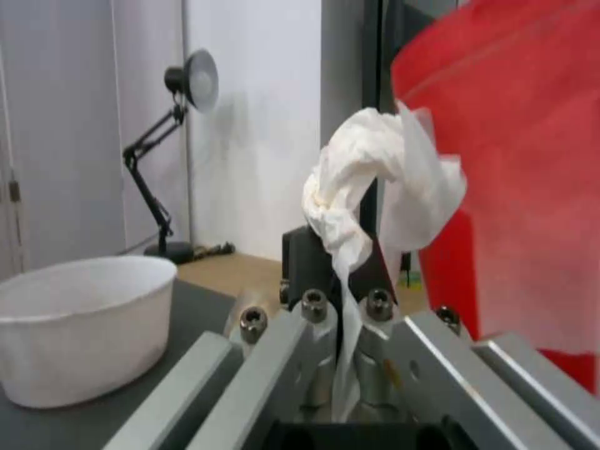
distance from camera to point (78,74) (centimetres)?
105.7
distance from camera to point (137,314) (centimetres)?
38.1
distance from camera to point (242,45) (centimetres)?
93.2
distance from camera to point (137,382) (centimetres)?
41.1
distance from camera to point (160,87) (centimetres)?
108.9
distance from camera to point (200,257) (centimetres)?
95.0
